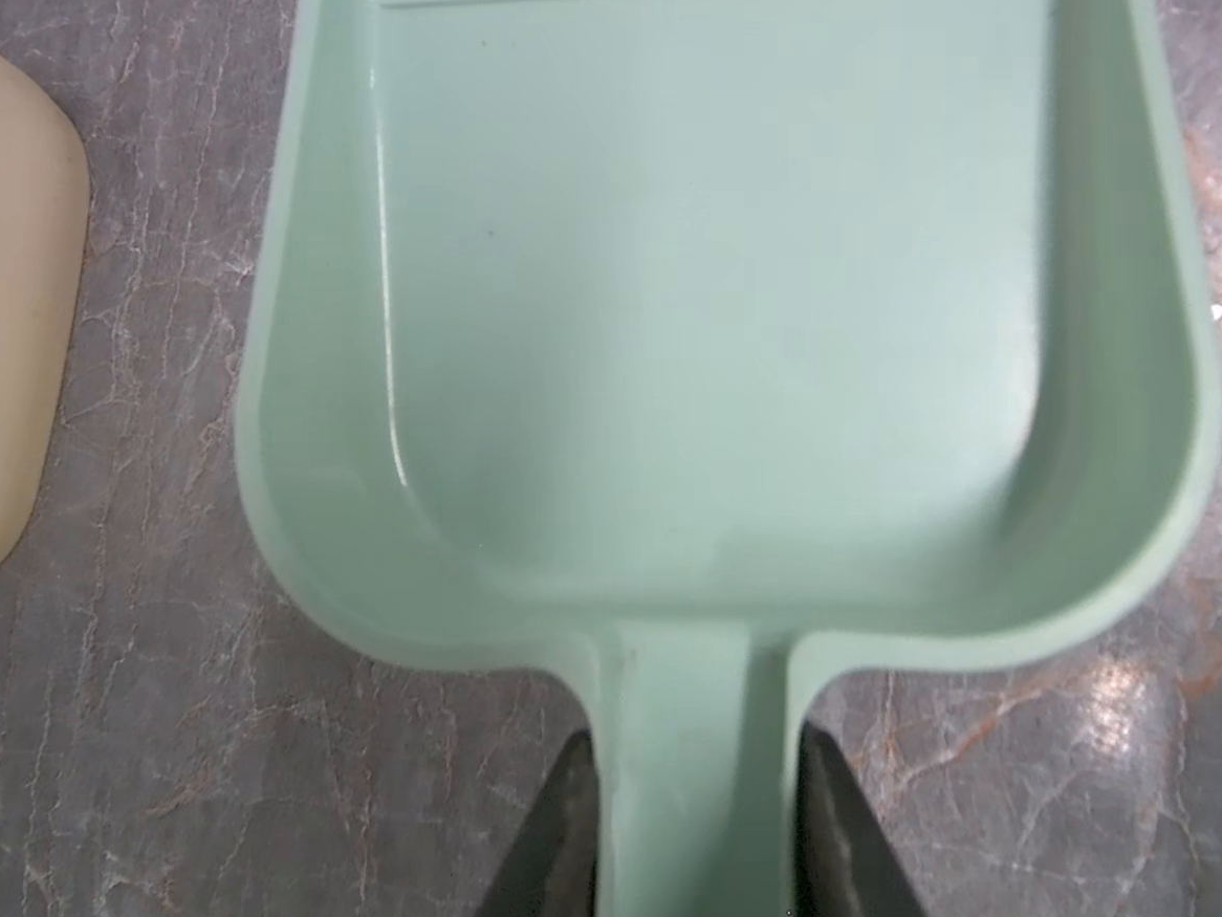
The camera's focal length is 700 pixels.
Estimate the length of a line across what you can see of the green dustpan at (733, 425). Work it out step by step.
Physical size ≈ 13.5 cm
Opposite edges: (239, 469), (1219, 382)
Size in the image = √((1219 − 239)² + (469 − 382)²) = 984 px
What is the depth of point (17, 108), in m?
0.225
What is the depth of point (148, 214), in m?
0.239
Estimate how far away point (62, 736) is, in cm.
22.9
